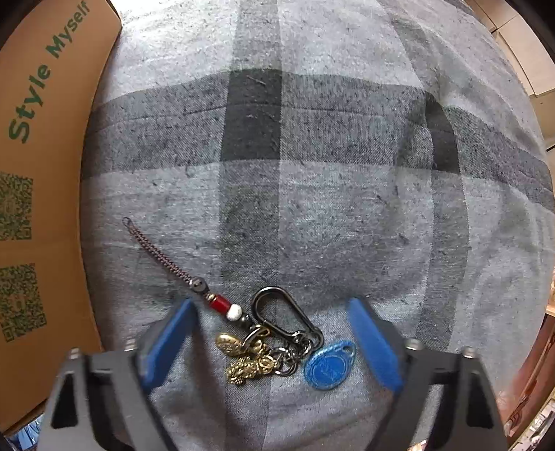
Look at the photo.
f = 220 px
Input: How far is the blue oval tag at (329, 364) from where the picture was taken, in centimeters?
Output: 9.7
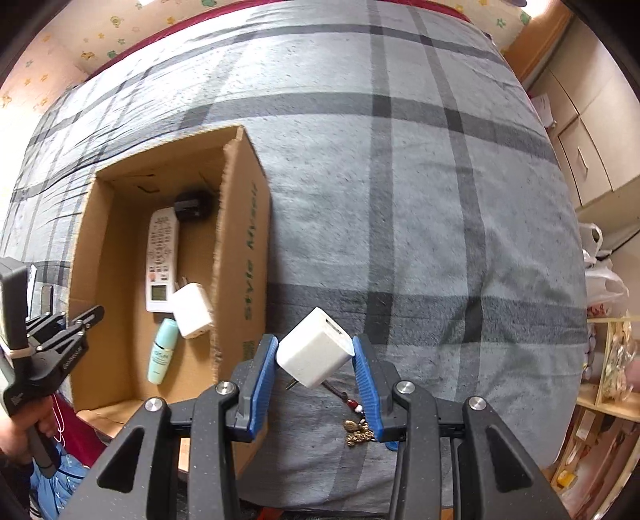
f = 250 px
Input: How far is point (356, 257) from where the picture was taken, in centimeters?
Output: 25.9
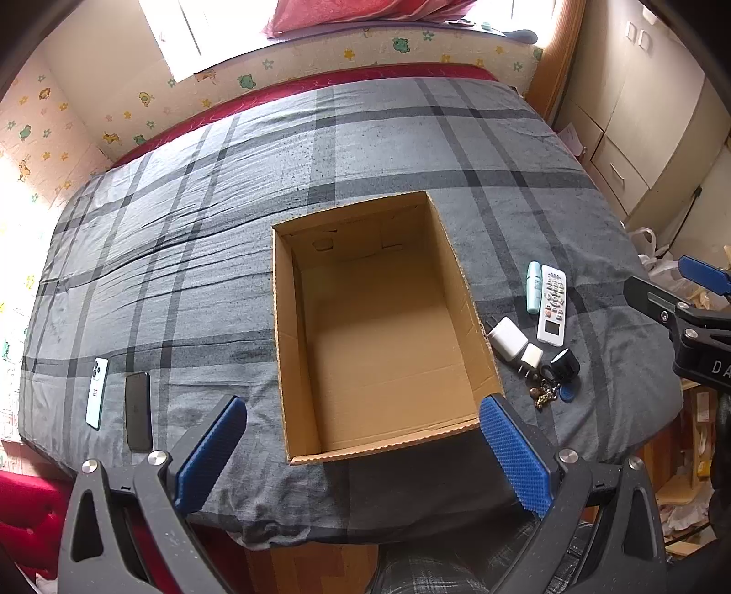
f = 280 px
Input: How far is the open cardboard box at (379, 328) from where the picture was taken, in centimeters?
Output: 39.8
